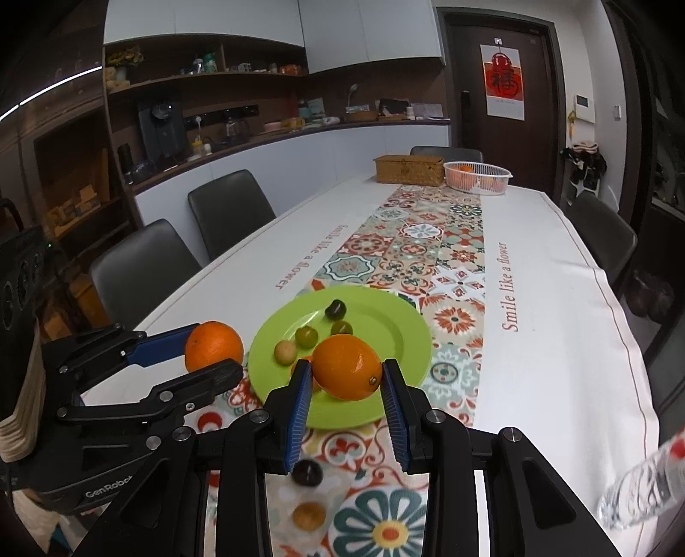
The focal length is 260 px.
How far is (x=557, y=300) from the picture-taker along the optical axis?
13.15 inches

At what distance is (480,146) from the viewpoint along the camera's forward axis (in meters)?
1.769

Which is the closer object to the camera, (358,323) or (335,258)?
(358,323)

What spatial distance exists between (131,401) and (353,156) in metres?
2.031

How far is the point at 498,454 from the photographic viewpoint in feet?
0.194

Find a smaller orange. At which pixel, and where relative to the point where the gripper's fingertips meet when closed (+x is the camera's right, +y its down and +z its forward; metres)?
[347,369], offset (-0.001, -0.005, -0.020)

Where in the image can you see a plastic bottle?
(642, 489)

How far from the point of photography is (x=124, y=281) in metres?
0.642

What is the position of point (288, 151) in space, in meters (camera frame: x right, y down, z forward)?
(-0.355, -0.877, 1.412)

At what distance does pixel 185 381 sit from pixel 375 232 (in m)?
0.540

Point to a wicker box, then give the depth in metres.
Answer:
(409,169), 0.889 metres

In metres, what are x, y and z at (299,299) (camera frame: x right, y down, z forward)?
(-0.069, 0.007, 0.385)

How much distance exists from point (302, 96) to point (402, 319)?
2.465 metres

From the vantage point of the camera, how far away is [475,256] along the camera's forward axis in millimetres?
467

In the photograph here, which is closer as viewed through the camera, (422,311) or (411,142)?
(422,311)

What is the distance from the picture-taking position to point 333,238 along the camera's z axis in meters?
0.592

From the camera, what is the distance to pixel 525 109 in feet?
4.504

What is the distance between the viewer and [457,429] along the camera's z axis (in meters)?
0.068

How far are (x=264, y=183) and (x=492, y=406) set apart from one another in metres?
1.431

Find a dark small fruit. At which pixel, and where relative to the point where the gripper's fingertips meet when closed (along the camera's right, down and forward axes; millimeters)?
[306, 472], offset (-35, 115, 58)

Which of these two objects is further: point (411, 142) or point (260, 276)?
point (411, 142)
